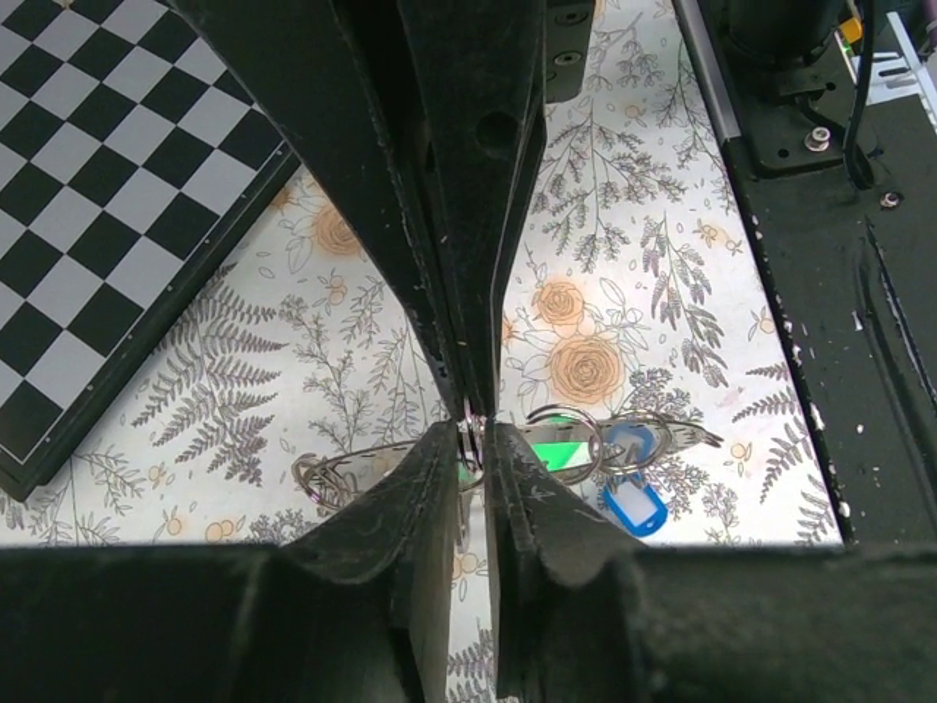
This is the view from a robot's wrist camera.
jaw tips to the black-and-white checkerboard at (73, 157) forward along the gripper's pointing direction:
11.0 in
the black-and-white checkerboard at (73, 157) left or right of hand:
left
